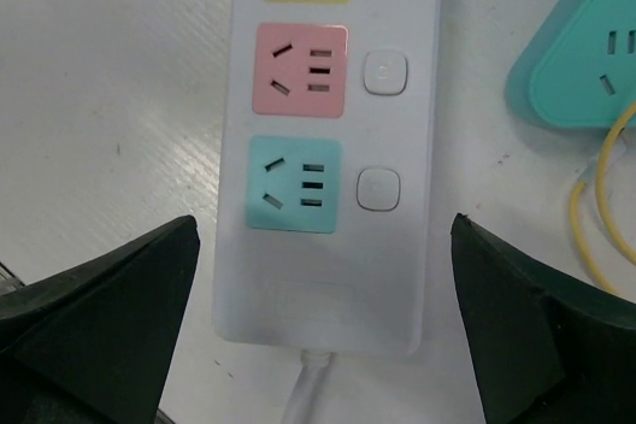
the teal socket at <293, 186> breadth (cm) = 3.4
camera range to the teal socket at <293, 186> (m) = 0.171
